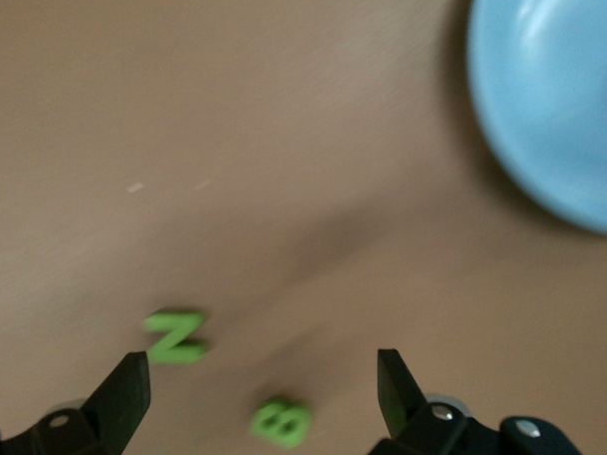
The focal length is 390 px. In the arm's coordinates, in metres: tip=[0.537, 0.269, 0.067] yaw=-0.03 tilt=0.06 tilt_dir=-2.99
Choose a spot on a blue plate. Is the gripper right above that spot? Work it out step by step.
Blue plate: at (537, 48)
Going straight down, the gripper lands at: (276, 298)
Gap right in the image: about 0.143 m
Gap up in the image: about 0.141 m
Image right, in the arm's axes = (cos(yaw), sin(yaw)) = (cos(-0.03), sin(-0.03)) = (1.000, -0.030)
Image up, in the arm's axes = (-sin(yaw), cos(yaw)) = (0.030, 1.000)
Move = gap right * image right + gap up * image up = 0.143 * (1.000, -0.030) + 0.141 * (0.030, 1.000) = (0.147, 0.137) m
Target = tip + move = (0.537, 0.269) + (0.147, 0.137) = (0.684, 0.406) m
Distance to move = sqrt(0.147^2 + 0.137^2) = 0.201 m
Lined up (within 0.02 m)? 0.201 >= 0.02, so no
